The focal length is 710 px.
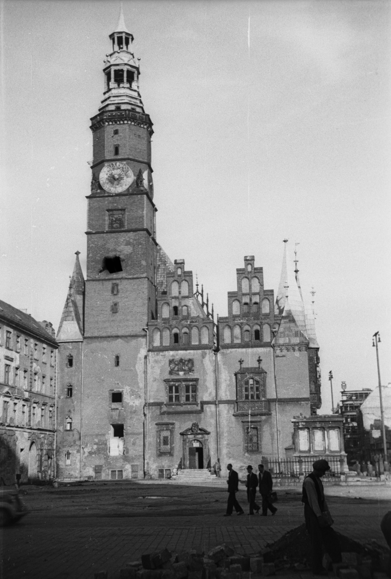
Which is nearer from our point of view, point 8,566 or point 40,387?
point 8,566

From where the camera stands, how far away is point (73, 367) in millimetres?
54062

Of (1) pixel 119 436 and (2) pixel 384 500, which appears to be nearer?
(2) pixel 384 500

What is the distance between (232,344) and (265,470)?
33.0m

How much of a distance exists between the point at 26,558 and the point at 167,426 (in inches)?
1580

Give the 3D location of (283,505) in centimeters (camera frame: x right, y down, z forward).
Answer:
(292, 716, 2358)

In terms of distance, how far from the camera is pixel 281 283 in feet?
217

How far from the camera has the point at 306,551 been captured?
35.2 ft

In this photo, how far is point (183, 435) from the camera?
170 feet

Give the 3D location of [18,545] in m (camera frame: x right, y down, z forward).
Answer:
(-3.49, 5.05, 14.02)

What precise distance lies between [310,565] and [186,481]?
37.0m

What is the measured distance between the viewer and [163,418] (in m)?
52.2

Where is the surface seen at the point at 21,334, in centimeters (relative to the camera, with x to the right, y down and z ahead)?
(-1221, 319, 4988)

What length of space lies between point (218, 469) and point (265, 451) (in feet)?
11.8

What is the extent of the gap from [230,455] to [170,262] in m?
20.6

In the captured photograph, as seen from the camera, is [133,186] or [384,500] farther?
[133,186]

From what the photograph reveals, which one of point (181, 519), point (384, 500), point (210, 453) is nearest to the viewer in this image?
point (181, 519)

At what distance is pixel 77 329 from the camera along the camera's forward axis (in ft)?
179

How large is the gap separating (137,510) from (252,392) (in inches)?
1172

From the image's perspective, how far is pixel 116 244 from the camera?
56.0 m

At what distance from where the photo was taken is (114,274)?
55531 mm

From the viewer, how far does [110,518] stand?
20.0 metres

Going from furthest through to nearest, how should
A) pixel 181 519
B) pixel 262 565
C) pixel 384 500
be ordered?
pixel 384 500, pixel 181 519, pixel 262 565
